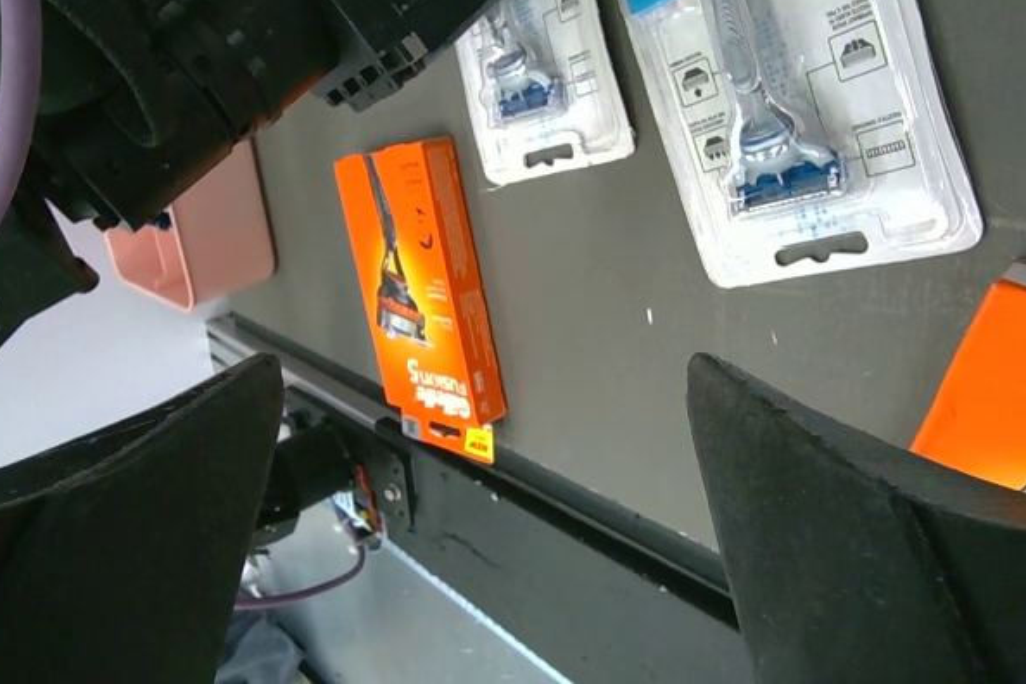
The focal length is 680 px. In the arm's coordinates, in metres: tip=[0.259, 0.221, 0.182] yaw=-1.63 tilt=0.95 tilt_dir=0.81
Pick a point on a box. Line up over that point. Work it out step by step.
Box: pixel (399, 190)
Where the gripper would land: (804, 235)
Offset right in the picture ≈ -0.232 m
Offset up in the picture ≈ -0.016 m (measured parallel to the ground, though from here the point appears above the landing spot)
Picture right, in the arm's axes = (cos(yaw), sin(yaw)) = (cos(-1.63), sin(-1.63)) = (-0.059, -0.998)
Picture up, in the arm's axes = (-sin(yaw), cos(yaw)) = (0.998, -0.059)
Move = offset right × picture right + offset up × picture up = -0.232 × (-0.059, -0.998) + (-0.016) × (0.998, -0.059) = (-0.002, 0.232) m
Target = tip + move = (0.259, 0.221) + (-0.002, 0.232) = (0.257, 0.453) m
Length of the move = √((-0.002)² + 0.232²) = 0.232 m
Lined up to begin with (within 0.02 m)? 0.232 ≥ 0.02, so no
